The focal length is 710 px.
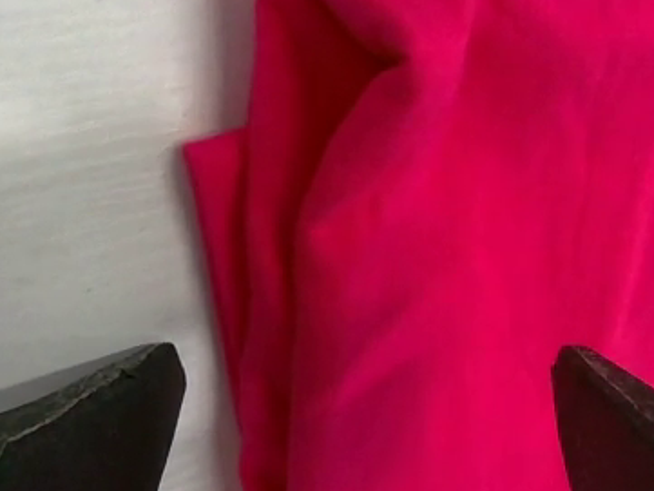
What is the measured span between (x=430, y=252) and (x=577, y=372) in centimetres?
4.7

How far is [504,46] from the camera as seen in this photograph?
0.145 m

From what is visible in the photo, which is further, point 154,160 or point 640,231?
point 640,231

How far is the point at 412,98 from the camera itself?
123mm

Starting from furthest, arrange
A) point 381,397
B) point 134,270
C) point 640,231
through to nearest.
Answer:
point 640,231, point 381,397, point 134,270

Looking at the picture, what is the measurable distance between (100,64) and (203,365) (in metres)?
0.069

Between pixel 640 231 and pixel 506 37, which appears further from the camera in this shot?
pixel 640 231

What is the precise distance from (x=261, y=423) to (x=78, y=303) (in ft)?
0.158

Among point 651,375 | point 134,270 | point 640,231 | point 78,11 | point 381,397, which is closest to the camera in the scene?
point 78,11

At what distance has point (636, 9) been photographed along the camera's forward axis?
0.516 ft

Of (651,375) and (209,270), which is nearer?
(209,270)

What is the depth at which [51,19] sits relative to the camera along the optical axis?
0.119m

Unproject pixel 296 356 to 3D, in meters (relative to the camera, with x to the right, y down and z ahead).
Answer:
(-0.006, 0.023, 0.148)

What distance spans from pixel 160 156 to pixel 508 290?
95 millimetres

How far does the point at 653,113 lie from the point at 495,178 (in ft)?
0.158

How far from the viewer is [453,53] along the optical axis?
0.125m

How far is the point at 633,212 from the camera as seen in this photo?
0.629ft

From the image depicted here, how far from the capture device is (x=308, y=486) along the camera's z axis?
0.160 metres

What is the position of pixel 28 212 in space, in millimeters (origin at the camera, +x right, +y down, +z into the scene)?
(-52, -6, 128)

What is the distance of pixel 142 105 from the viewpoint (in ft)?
0.436

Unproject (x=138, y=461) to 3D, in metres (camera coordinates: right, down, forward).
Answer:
(-0.035, 0.040, 0.132)

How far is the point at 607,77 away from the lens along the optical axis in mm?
162

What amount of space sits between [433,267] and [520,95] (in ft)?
0.141
